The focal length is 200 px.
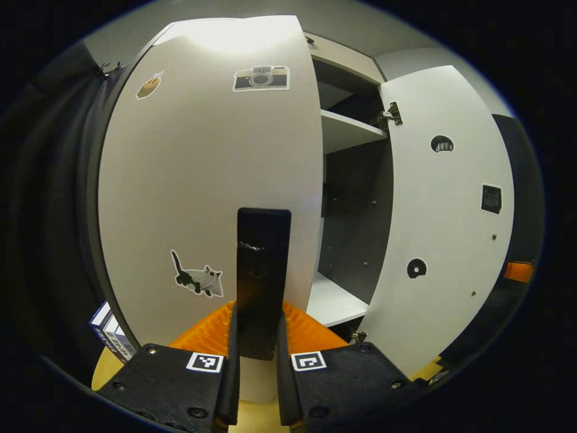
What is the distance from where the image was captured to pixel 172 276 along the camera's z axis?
144mm

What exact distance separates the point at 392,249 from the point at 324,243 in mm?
242

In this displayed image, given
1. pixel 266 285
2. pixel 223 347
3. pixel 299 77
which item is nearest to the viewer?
pixel 223 347

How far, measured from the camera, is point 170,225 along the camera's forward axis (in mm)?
133

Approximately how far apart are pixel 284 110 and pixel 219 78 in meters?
0.070

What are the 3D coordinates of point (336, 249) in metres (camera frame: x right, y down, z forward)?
(0.131, 0.099, 0.503)

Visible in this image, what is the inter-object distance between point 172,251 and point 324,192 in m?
0.479

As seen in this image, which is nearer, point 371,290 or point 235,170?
point 235,170

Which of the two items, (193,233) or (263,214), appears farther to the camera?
(193,233)

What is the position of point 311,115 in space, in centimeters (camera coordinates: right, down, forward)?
(2.2, -9.0, 13.2)

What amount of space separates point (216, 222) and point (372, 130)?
1.114 ft

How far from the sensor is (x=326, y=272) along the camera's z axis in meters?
0.530

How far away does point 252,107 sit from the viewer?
125 mm

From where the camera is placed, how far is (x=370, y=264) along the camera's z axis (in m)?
0.384

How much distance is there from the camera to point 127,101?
10.7 cm

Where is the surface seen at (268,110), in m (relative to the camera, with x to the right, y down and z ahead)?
(-0.011, -0.092, 0.127)

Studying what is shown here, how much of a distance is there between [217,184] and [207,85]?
10.5cm

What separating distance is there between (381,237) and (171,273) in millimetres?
372

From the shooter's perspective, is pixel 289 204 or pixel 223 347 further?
pixel 289 204

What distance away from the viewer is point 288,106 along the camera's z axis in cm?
12.9

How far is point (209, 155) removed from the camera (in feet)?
0.414

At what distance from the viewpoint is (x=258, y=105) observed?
126 mm

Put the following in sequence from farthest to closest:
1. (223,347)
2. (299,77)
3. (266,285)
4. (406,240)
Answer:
(406,240), (299,77), (266,285), (223,347)
